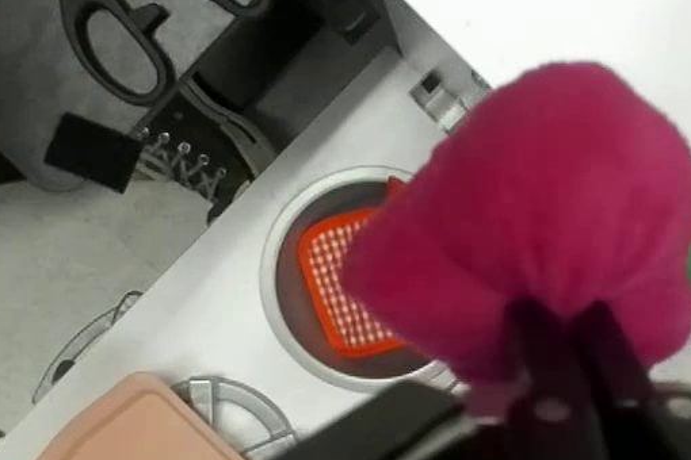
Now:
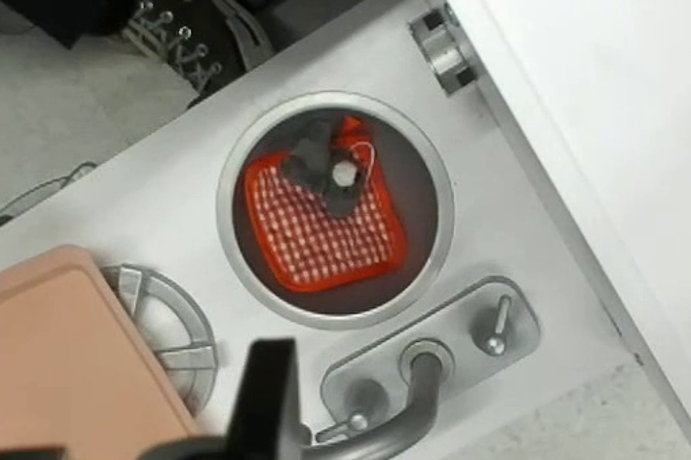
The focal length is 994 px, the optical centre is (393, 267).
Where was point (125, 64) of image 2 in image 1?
[127, 192]
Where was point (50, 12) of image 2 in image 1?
[96, 164]
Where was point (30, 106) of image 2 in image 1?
[48, 254]
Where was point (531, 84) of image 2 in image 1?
hidden
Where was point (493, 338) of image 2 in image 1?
hidden
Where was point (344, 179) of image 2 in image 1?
hidden
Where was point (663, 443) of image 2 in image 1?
out of view
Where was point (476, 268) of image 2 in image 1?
hidden
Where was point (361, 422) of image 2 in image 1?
out of view
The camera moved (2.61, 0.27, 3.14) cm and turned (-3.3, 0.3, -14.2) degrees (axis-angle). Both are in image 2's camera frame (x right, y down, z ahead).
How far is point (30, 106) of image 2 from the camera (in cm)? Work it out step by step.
In image 1: (48, 254)
Lens distortion: small
With the camera's turn undone = (48, 254) rotated by (3.3, -0.3, 14.2) degrees = (61, 112)
Parallax in x = 61 − 30 = 31 px
Pixels from centre = 61 − 393 = -332 px
Depth = (focal length × move right − pixels from centre × move ahead) / parallax = (994 × 2.61 − (-332) × 3.14) / 31 = (2594.34 − (-1042.48)) / 31 = 3636.82 / 31 = 117.3 cm
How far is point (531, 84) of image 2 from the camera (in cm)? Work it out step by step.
In image 1: hidden, so can't triangulate
Depth by eye ≈ 28.7 cm
